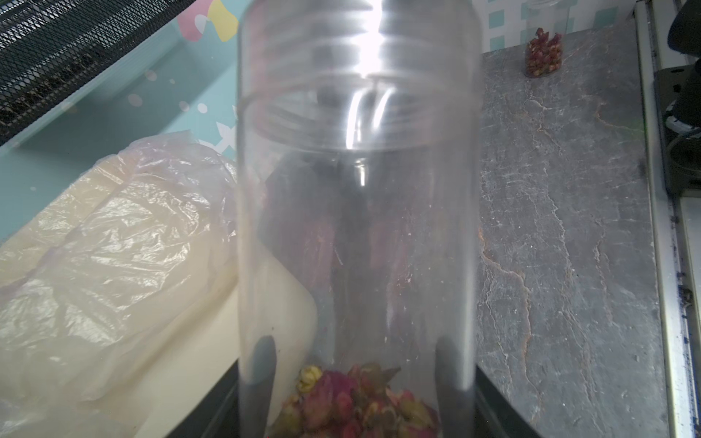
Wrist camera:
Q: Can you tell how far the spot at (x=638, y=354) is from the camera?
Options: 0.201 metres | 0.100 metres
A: 0.201 metres
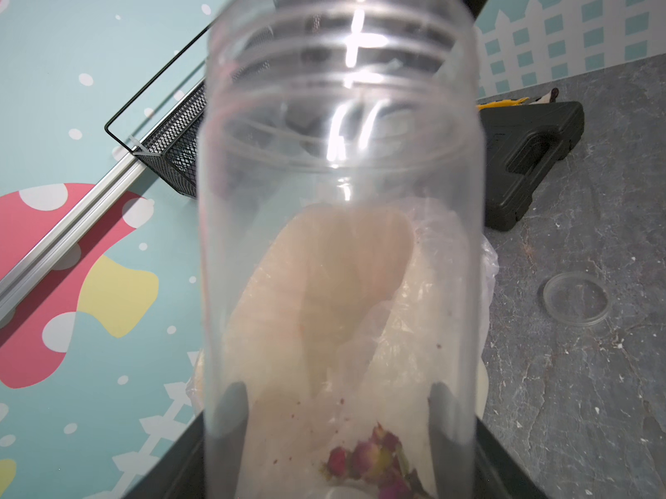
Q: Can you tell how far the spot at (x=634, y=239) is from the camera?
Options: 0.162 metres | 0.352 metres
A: 0.352 metres
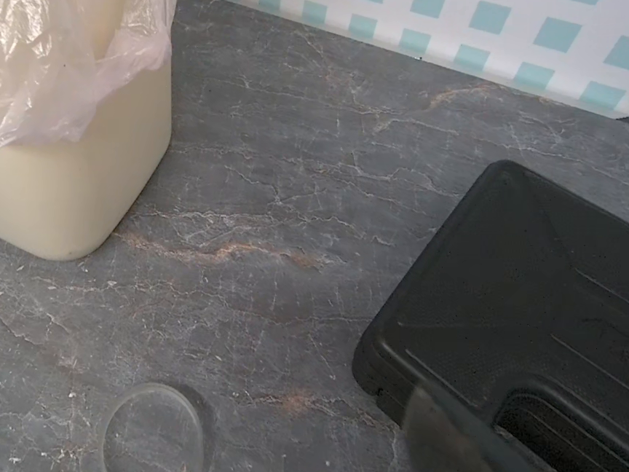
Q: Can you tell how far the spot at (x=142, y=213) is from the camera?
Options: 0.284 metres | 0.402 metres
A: 0.402 metres
